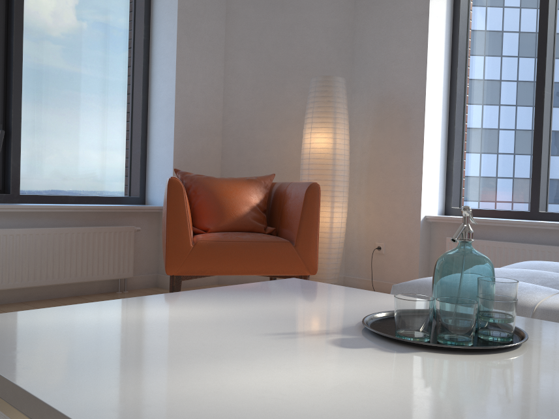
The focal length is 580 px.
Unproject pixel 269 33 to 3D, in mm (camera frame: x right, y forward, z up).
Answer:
(-76, 4465, 1359)

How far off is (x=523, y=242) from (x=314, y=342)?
304 cm

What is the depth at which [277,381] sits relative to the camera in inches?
33.6

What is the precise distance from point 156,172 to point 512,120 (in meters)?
2.60

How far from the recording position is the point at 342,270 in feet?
14.9

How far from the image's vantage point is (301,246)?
10.8 feet

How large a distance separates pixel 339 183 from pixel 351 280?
2.87ft

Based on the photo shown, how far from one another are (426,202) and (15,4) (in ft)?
9.90

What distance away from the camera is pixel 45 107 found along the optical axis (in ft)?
12.9

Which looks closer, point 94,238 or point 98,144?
point 94,238

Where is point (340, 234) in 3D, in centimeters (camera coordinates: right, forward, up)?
(43, 405, -18)

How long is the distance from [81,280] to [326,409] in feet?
10.7

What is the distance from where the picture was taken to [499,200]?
4154mm

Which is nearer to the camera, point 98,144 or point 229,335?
point 229,335

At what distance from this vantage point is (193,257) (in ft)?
10.3

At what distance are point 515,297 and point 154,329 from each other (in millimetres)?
711

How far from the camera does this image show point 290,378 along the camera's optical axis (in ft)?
2.86

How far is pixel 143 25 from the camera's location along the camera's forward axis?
4.33 meters

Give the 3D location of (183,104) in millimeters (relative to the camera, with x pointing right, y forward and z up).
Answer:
(-697, 4203, 763)

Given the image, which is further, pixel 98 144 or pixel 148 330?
pixel 98 144

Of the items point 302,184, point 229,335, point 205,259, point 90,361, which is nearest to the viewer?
point 90,361

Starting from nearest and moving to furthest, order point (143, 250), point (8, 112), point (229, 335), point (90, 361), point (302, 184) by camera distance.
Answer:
point (90, 361)
point (229, 335)
point (302, 184)
point (8, 112)
point (143, 250)

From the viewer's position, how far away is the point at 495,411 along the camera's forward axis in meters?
0.76
